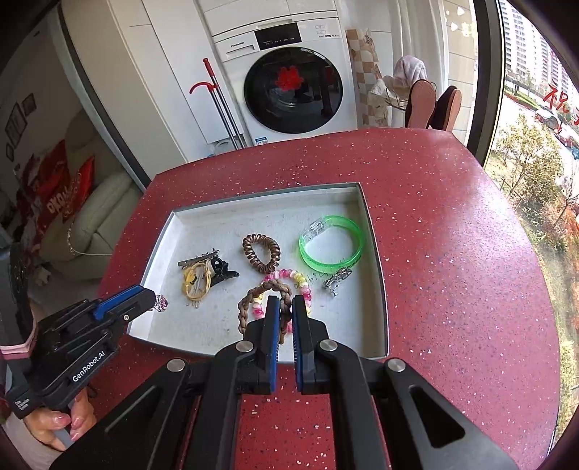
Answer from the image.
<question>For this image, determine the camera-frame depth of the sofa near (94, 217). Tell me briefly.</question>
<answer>It's 74.3 centimetres away.</answer>
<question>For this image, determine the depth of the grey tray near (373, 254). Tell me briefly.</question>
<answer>It's 21.3 centimetres away.</answer>
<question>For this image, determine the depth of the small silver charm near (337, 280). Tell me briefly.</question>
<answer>It's 22.2 centimetres away.</answer>
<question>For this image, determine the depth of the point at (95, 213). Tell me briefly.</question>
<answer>It's 75.1 centimetres away.</answer>
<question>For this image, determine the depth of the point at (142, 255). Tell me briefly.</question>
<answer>It's 34.7 centimetres away.</answer>
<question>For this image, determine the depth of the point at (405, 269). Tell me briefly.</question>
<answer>It's 22.1 centimetres away.</answer>
